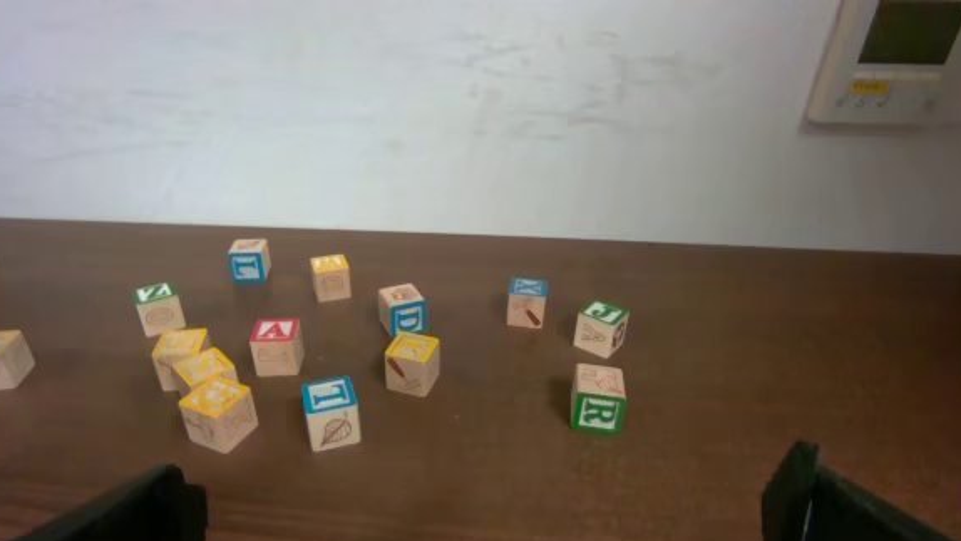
The approach depth from the fingertips to the cube seen at (332, 411) is about one hundred ninety-two millimetres.
Compared with the fingertips, the cube seen at (332, 411) sits off to the side by seventy-four millimetres to the left.
